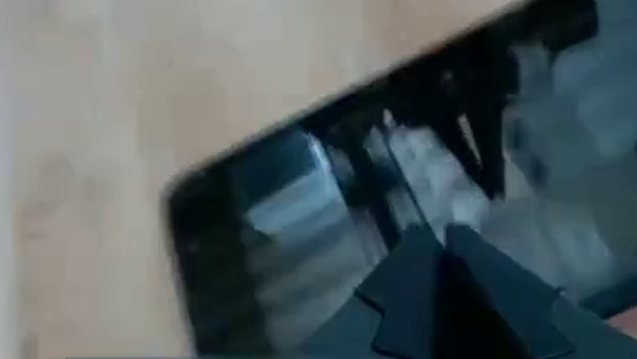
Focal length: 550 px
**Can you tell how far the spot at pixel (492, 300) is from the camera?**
7.2 cm

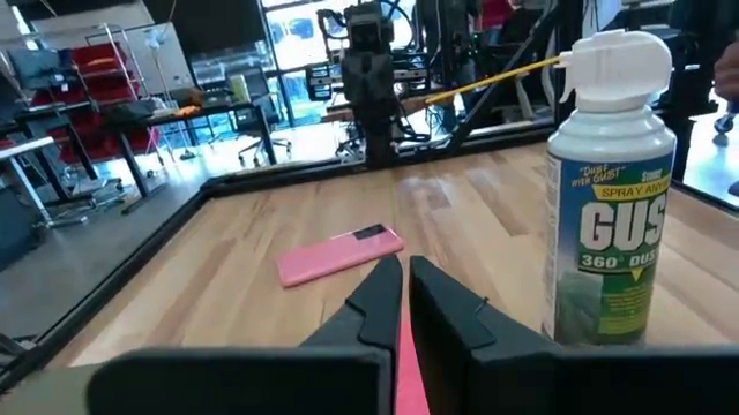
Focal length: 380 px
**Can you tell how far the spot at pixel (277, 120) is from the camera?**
407.2 cm

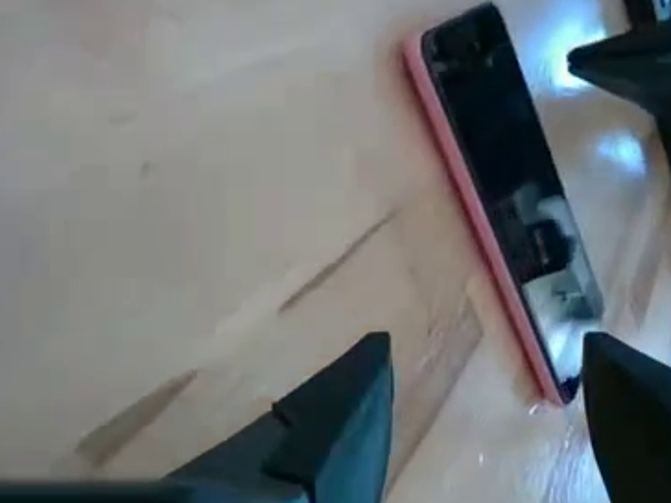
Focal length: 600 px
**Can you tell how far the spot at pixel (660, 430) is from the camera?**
7.0 cm

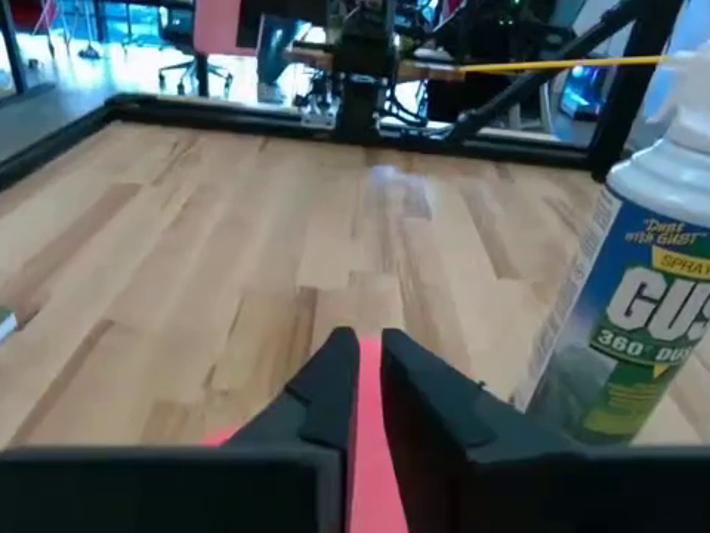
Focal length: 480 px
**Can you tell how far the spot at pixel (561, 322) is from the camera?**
25.3 cm

